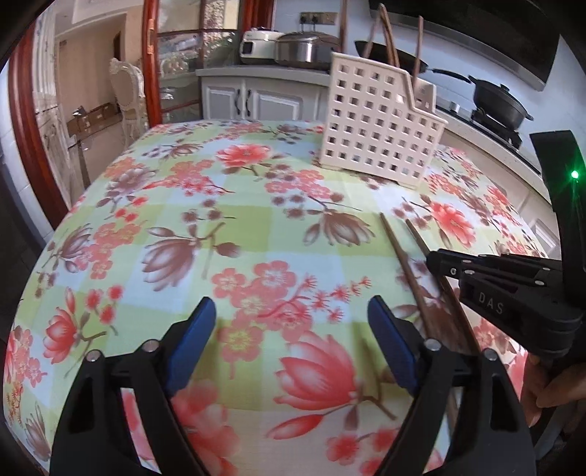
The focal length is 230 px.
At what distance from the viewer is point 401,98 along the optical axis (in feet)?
0.634

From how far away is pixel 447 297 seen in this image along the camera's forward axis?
0.158m

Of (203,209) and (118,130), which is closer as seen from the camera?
(203,209)

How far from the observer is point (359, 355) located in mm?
125

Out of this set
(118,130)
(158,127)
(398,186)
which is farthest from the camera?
(118,130)

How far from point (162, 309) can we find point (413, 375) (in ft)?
0.496

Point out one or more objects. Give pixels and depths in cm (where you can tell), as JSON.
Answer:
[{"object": "stove", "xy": [497, 127]}, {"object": "metal pot", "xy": [307, 49], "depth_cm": 74.5}, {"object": "rice cooker", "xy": [256, 45]}, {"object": "table", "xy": [182, 219], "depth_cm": 19.5}]

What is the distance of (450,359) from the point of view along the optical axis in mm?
60

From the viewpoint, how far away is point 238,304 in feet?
0.473

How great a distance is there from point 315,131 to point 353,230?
260 mm

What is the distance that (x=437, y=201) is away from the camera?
26.3 centimetres

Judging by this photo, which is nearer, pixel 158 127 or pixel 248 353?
pixel 248 353

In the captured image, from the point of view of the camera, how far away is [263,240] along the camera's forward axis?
0.186 m

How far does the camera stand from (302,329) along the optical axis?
13.6 cm

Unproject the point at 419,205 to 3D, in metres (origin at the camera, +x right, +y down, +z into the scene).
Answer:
(0.159, -0.044, 0.248)

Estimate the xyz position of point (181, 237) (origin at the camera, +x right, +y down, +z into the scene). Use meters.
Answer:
(-0.096, -0.003, 0.180)

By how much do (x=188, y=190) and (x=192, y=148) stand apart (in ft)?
0.397

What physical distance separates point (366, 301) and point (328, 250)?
52mm
